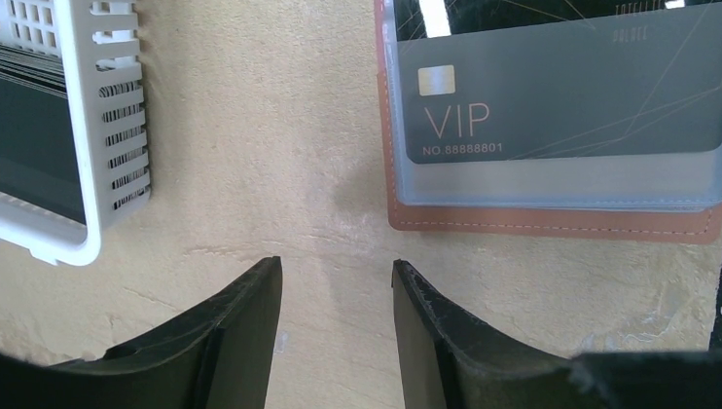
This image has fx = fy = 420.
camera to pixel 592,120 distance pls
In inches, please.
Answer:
Roughly 4.7 inches.
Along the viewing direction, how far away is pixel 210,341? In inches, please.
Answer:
Close to 3.0 inches.
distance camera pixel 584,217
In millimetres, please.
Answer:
139 millimetres or so.
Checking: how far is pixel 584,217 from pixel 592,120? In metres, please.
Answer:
Somewhere around 0.036 metres.
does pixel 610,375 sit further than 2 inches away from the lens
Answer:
no
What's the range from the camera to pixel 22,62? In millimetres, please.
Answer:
Close to 168 millimetres.
